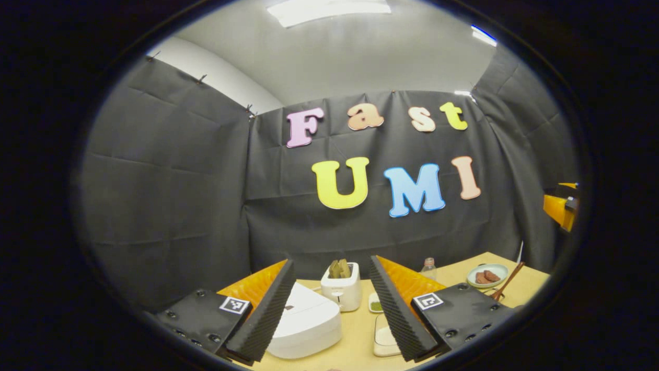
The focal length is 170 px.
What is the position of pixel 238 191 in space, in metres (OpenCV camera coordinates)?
(-0.676, 0.052, 1.110)

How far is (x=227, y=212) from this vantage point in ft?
3.19

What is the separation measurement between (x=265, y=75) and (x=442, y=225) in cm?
337.0

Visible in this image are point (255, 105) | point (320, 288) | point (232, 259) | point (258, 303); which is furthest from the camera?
point (255, 105)

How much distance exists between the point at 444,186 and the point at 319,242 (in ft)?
2.82

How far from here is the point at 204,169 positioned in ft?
2.77

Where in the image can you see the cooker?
(305, 324)

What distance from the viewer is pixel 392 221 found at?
2.904 ft

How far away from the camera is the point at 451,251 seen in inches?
29.11

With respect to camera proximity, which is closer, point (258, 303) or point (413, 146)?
point (258, 303)

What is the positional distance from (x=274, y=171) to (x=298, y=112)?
1.995 feet

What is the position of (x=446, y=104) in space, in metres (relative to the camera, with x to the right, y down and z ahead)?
(0.937, -0.738, 0.949)

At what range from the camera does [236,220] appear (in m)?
1.03

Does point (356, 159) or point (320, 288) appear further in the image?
point (356, 159)

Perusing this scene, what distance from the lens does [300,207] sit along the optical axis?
40.80 inches

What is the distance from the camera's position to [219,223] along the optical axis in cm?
88.3

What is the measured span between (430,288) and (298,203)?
1008 mm

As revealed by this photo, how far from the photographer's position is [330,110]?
1175 millimetres
